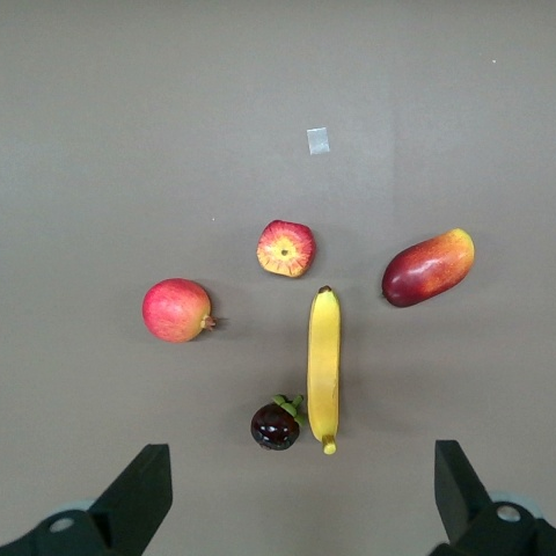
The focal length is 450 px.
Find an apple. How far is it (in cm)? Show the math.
Position in the image: (287, 246)
Opposite edges: (258, 243), (313, 254)
Apparent span = √((313 − 258)² + (254 − 243)²) = 56 px
True span ≈ 6.4 cm
Distance from the camera = focal length × true span / apparent span = 450 × 6.4 / 56 = 51.4 cm
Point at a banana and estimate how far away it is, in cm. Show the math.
Position in the image: (323, 346)
Opposite edges: (322, 444), (325, 286)
Apparent span = √((325 − 322)² + (444 − 286)²) = 158 px
True span ≈ 18.9 cm
Distance from the camera = focal length × true span / apparent span = 450 × 18.9 / 158 = 53.8 cm
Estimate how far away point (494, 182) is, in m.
0.55
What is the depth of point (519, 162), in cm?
54.2
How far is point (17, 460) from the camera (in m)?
0.62
